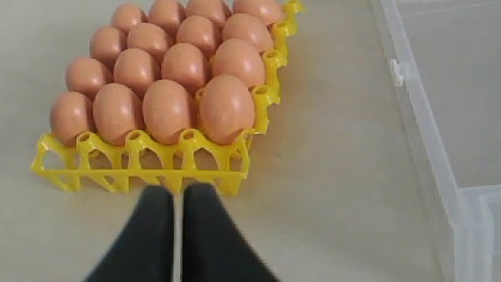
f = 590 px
Let's figure out how wide the brown egg at (227, 108) is.
=> Around 43 millimetres across.
